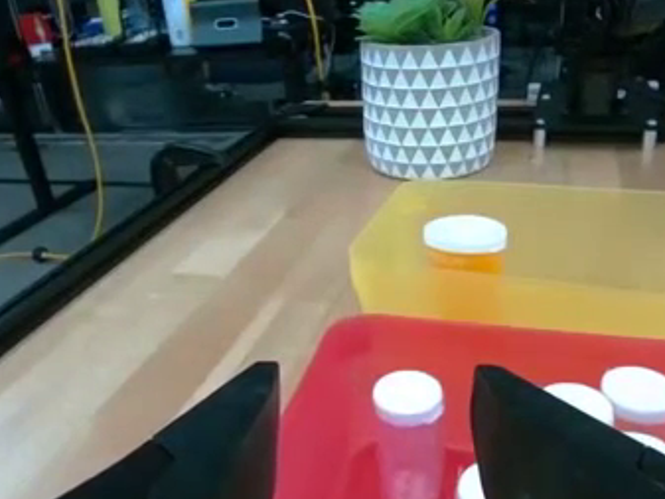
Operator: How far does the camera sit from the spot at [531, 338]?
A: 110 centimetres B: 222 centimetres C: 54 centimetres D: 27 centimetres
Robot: D
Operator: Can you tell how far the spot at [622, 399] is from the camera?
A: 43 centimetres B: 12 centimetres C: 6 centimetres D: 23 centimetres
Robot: D
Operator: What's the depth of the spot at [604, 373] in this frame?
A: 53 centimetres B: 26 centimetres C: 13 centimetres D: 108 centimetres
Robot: B
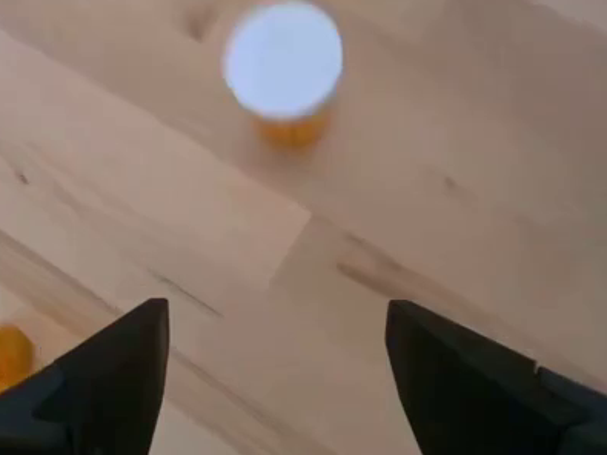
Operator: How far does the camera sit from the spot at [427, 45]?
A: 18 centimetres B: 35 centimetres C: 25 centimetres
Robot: C
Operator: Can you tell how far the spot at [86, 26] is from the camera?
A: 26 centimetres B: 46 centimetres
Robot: A
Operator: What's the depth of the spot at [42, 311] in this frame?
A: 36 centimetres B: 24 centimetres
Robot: B
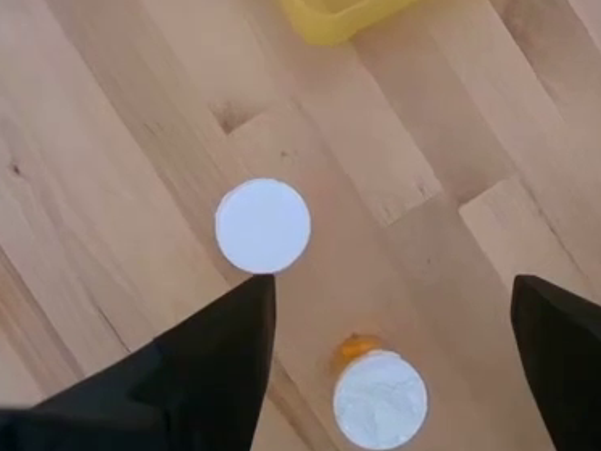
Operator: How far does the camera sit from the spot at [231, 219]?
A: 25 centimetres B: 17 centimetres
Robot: A
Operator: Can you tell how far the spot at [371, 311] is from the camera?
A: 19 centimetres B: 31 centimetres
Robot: B
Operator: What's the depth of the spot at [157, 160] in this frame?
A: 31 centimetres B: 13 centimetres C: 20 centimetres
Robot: A
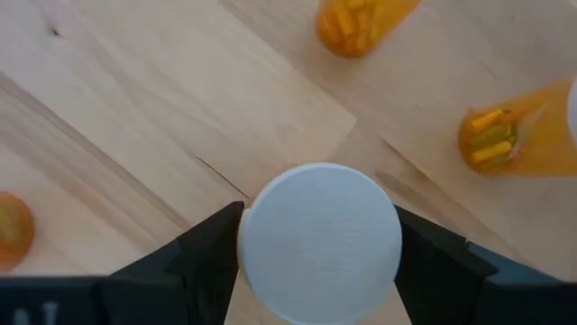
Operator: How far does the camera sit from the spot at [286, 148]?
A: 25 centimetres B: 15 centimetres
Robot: B
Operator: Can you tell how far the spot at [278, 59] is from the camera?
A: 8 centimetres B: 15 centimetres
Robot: B
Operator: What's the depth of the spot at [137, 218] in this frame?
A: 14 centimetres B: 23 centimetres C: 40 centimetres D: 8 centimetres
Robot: A
